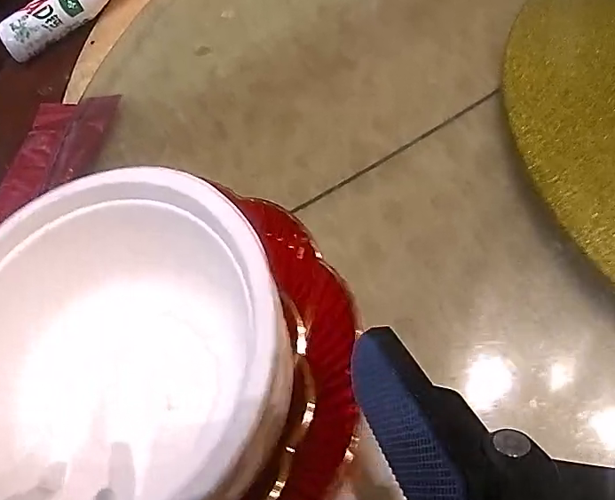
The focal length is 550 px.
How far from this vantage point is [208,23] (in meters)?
0.44

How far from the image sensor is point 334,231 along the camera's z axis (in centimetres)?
32.5

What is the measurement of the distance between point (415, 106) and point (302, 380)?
220 millimetres

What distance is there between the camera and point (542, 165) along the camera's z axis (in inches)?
11.76

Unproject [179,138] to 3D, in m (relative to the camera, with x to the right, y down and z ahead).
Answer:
(-0.091, -0.080, 0.379)

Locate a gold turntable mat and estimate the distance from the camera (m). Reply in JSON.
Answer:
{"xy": [593, 212], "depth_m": 0.278}

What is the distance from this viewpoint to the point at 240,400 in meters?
0.15

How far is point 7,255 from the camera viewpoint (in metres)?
0.21

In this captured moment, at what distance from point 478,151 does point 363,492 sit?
211 millimetres

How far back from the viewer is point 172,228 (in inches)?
7.88

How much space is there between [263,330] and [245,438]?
0.03 m

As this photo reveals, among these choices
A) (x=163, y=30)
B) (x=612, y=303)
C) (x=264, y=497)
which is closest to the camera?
(x=264, y=497)

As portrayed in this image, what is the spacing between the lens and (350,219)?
0.33 meters

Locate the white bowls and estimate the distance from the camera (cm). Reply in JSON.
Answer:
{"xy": [122, 354], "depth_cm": 21.1}

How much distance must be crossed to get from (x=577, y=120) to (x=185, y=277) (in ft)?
0.84

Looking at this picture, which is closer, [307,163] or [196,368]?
[196,368]

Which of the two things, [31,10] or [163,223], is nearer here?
[163,223]

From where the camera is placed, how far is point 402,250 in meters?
0.31

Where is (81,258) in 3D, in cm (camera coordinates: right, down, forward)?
(-9.4, 0.5, 21.5)
